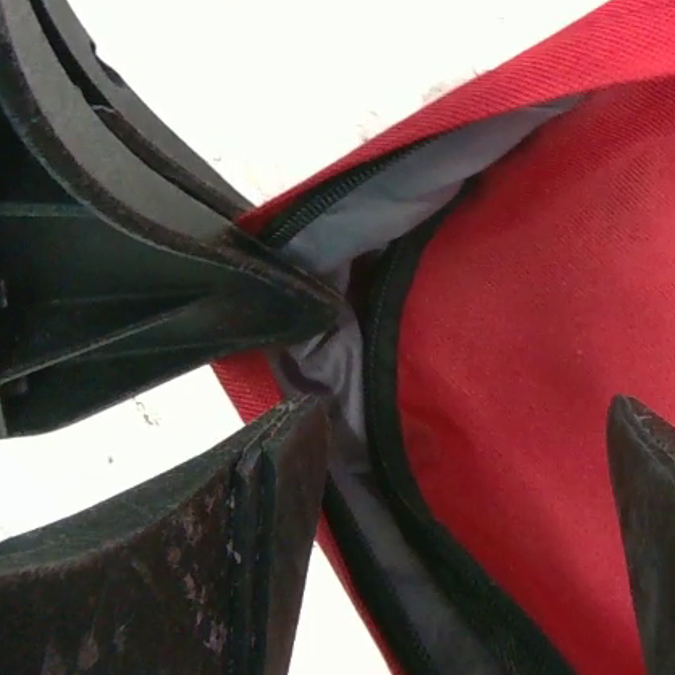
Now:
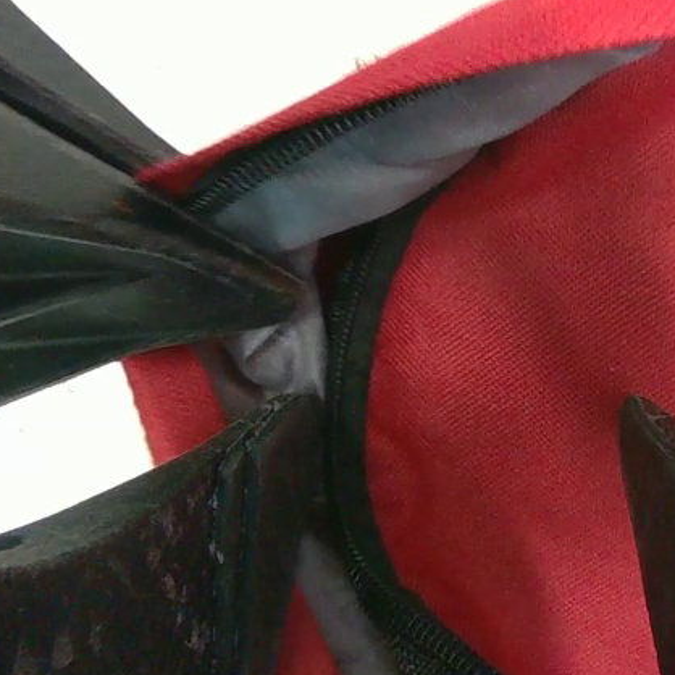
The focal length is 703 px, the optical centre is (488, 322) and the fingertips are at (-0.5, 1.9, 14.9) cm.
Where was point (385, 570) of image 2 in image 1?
[427, 520]
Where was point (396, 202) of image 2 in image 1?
[406, 227]
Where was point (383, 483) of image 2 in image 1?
[418, 452]
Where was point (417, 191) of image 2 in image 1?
[421, 217]
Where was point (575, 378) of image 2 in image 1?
[557, 368]
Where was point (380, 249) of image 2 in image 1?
[399, 262]
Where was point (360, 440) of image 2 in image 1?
[396, 420]
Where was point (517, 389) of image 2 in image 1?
[511, 375]
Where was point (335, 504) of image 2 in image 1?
[382, 469]
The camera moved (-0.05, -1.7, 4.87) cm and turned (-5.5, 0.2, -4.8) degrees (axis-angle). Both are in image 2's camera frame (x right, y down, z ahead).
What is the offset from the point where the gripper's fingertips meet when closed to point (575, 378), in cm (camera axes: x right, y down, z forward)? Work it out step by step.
Match in image 1: (557, 368)
Lens distortion: small
With the camera's turn undone = (557, 368) rotated by (5.5, -0.2, 4.8) degrees = (553, 306)
Parallax in y = 306 − 378 = -72 px
Pixels from centre = 306 − 322 = -16 px
Depth = (focal length × move down − pixels from centre × move ahead) ÷ parallax = (703 × (-1.7) − (-16) × 4.87) ÷ (-72) = (-1195.1 − (-77.92)) ÷ (-72) = -1117.18 ÷ (-72) = 15.5 cm
Right of the camera = (x − centre x) × depth ÷ focal length = (575 − 488) × 15.5 ÷ 703 = 1.9 cm
Down from the camera = (y − centre y) × depth ÷ focal length = (378 − 322) × 15.5 ÷ 703 = 1.2 cm
From the fingertips = (right, down, depth) − fingertips = (1.9, 1.2, 15.5) − (-0.5, 1.9, 14.9) = (2.4, -0.7, 0.6) cm
Between the fingers? maybe
